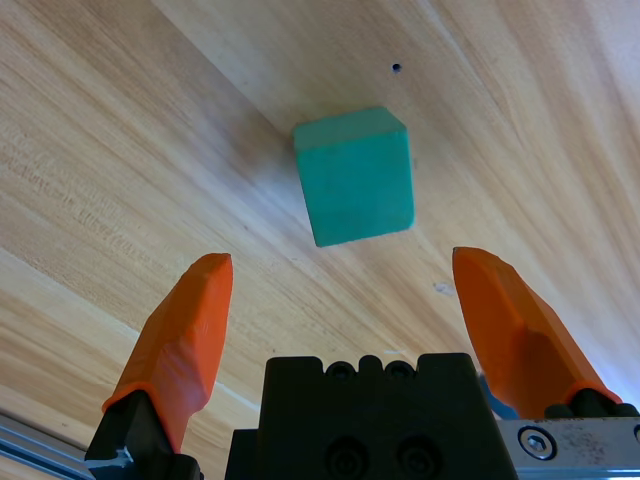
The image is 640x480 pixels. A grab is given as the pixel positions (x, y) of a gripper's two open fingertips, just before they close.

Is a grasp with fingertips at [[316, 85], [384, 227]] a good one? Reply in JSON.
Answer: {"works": true}

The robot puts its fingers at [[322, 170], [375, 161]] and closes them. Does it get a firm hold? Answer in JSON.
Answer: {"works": false, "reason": "too_narrow"}

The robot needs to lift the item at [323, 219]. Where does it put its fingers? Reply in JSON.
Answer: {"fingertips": [[278, 180], [420, 150]]}

